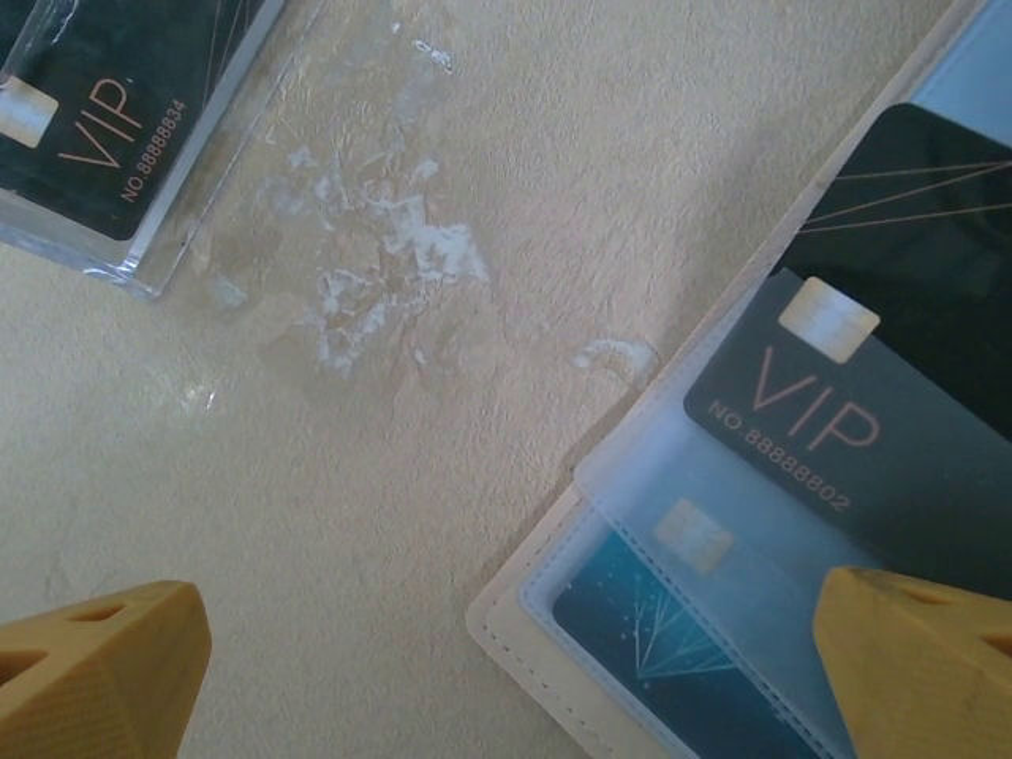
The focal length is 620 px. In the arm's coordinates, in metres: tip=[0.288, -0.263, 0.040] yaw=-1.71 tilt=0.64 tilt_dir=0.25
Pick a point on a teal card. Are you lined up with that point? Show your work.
Teal card: pixel (680, 634)
Spot straight below the gripper: (535, 575)
Offset right in the picture ~ 0.026 m
Offset up in the picture ~ -0.007 m
Picture right, in the arm's axes = (cos(yaw), sin(yaw)) = (cos(-1.71), sin(-1.71)) = (-0.139, -0.990)
Picture up, in the arm's axes = (-sin(yaw), cos(yaw)) = (0.990, -0.139)
Move = offset right * picture right + offset up * picture up = 0.026 * (-0.139, -0.990) + (-0.007) * (0.990, -0.139) = (-0.011, -0.025) m
Target = tip + move = (0.288, -0.263) + (-0.011, -0.025) = (0.277, -0.288) m
Length of the move = sqrt((-0.011)**2 + (-0.025)**2) = 0.027 m
Lined up (within 0.02 m)? 0.027 >= 0.02, so no
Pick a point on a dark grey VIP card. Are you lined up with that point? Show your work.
Dark grey VIP card: pixel (823, 404)
Spot straight below the gripper: (535, 575)
Offset right in the picture ~ 0.049 m
Offset up in the picture ~ 0.031 m
Picture right, in the arm's axes = (cos(yaw), sin(yaw)) = (cos(-1.71), sin(-1.71)) = (-0.139, -0.990)
Picture up, in the arm's axes = (-sin(yaw), cos(yaw)) = (0.990, -0.139)
Move = offset right * picture right + offset up * picture up = 0.049 * (-0.139, -0.990) + 0.031 * (0.990, -0.139) = (0.024, -0.053) m
Target = tip + move = (0.288, -0.263) + (0.024, -0.053) = (0.312, -0.316) m
Length of the move = sqrt(0.024**2 + (-0.053)**2) = 0.058 m
Lined up (within 0.02 m)? 0.058 >= 0.02, so no
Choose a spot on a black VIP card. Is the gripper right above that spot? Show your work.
Black VIP card: pixel (111, 111)
Spot straight below the gripper: (535, 575)
Offset right in the picture ~ -0.085 m
Offset up in the picture ~ 0.092 m
Picture right, in the arm's axes = (cos(yaw), sin(yaw)) = (cos(-1.71), sin(-1.71)) = (-0.139, -0.990)
Picture up, in the arm's axes = (-sin(yaw), cos(yaw)) = (0.990, -0.139)
Move = offset right * picture right + offset up * picture up = -0.085 * (-0.139, -0.990) + 0.092 * (0.990, -0.139) = (0.103, 0.071) m
Target = tip + move = (0.288, -0.263) + (0.103, 0.071) = (0.391, -0.192) m
Length of the move = sqrt(0.103**2 + 0.071**2) = 0.125 m
Lined up (within 0.02 m)? 0.125 >= 0.02, so no
